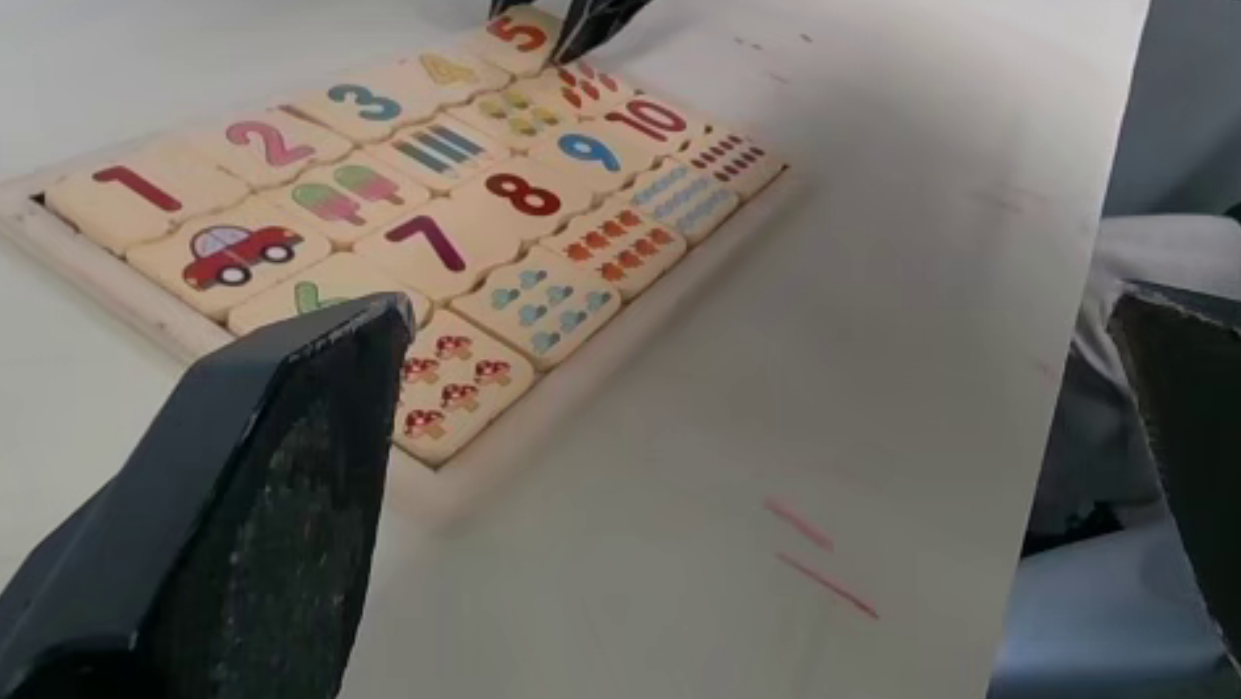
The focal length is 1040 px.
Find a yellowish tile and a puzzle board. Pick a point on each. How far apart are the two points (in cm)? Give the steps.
Yellowish tile: at (224, 256), depth ≈ 21.9 cm
Puzzle board: at (550, 208), depth ≈ 27.4 cm
Difference in the image plane ≈ 6.4 cm
Depth difference = 27.4 - 21.9 = 5.5 cm
Straight-line distance = √(difference in the image plane² + depth difference²) = √(6.4² + 5.5²) = 8.4 cm
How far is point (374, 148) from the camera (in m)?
0.274
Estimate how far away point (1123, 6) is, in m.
0.814
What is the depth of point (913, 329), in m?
0.284
